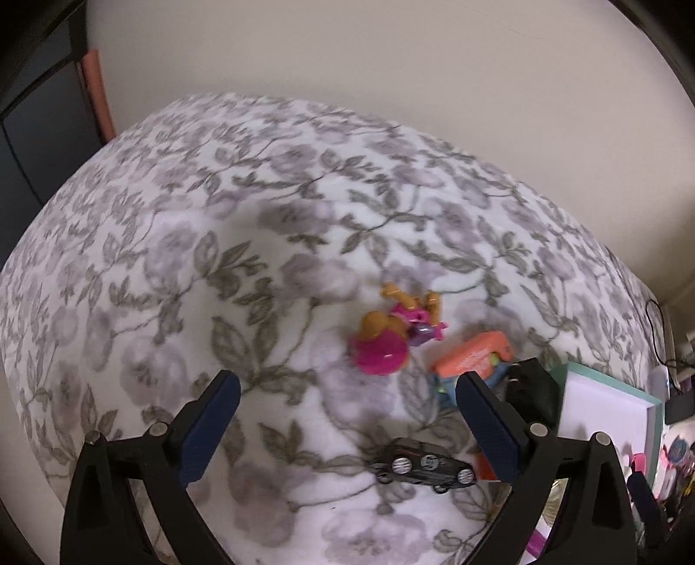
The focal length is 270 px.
* **shallower of the black toy car at (424, 467) and the orange-topped toy at (471, 359):** black toy car
* **the flowered bedspread at (183, 244) depth (mm):** 217
* **camera-to-spot at pixel (274, 496) distance (mm):** 133
* **distance camera to the dark box at (532, 391) (mm):** 140
* **the spot at pixel (161, 254) z-depth (mm):** 210
